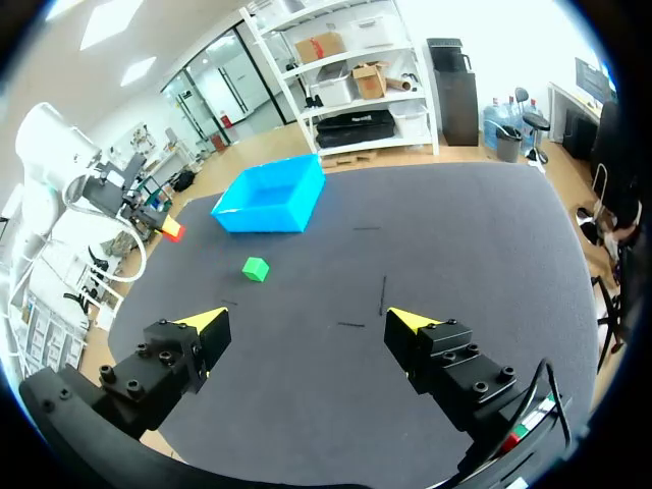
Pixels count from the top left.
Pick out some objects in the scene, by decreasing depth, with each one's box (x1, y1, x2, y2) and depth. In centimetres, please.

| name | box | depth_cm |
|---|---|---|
| black case | [316, 110, 395, 148] | 175.4 |
| white metal shelf | [318, 135, 432, 156] | 159.4 |
| white metal shelf | [301, 89, 425, 119] | 126.0 |
| cardboard box | [352, 62, 387, 100] | 121.3 |
| blue plastic bin | [211, 154, 325, 232] | 51.6 |
| green cube | [242, 257, 269, 282] | 35.0 |

